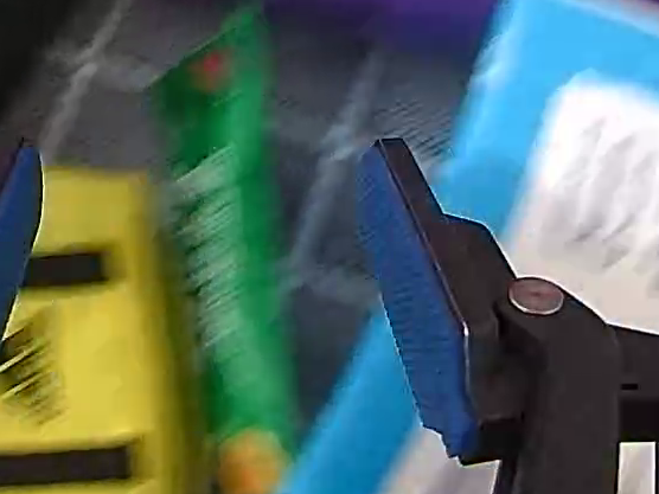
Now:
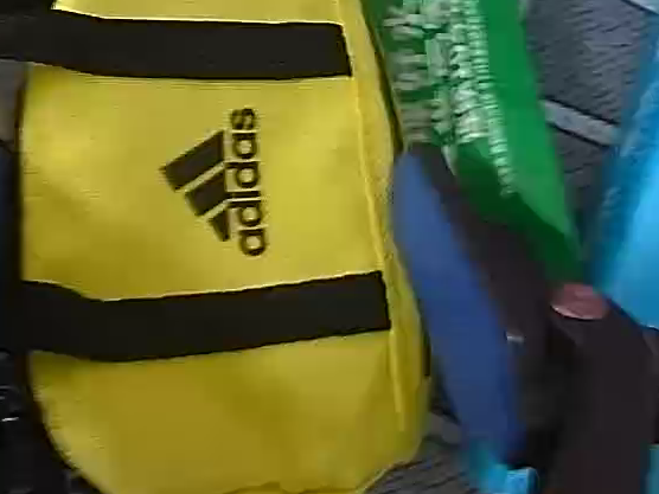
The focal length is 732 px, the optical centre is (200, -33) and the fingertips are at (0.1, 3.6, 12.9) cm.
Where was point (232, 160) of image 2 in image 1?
[33, 349]
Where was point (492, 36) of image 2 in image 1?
[241, 253]
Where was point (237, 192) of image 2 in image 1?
[30, 377]
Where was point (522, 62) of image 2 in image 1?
[264, 274]
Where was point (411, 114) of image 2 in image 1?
[189, 309]
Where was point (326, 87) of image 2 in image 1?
[106, 292]
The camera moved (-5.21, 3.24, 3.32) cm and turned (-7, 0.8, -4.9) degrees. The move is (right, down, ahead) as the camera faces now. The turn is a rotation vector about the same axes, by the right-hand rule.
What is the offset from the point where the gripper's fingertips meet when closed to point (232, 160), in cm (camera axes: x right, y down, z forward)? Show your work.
Same point in image 1: (33, 349)
Lens distortion: too large to triangulate
Estimated depth ≈ 12.1 cm
Right of the camera = (x - centre x) * depth / focal length = (232 - 200) * 12.1 / 732 = 0.5 cm
Down from the camera = (y - centre y) * depth / focal length = (160 - (-33)) * 12.1 / 732 = 3.2 cm
From the fingertips = (right, down, depth) - fingertips = (0.5, 3.2, 12.1) - (0.1, 3.6, 12.9) = (0.4, -0.4, -0.8) cm
Is that point where the fingertips would close? yes
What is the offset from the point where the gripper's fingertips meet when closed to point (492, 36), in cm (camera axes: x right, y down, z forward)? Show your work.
Same point in image 1: (241, 253)
Lens distortion: large, but it mostly cancels out here
With the camera's turn undone = (241, 253) rotated by (7, -0.8, 4.9) degrees = (209, 156)
Disparity in x = 209 - 492 = -283 px
Pixels from centre = 209 - 200 = 9 px
Depth = (focal length * move right - pixels from centre * move ahead) / disparity = (732 * (-5.21) - 9 * 3.32) / (-283) = (-3813.72 - 29.88) / (-283) = -3843.6 / (-283) = 13.6 cm
Right of the camera ≈ 5.8 cm
Down from the camera ≈ 1.4 cm
From the fingertips = (right, down, depth) - fingertips = (5.8, 1.4, 13.6) - (0.1, 3.6, 12.9) = (5.7, -2.2, 0.7) cm
Is that point where the fingertips would close? no
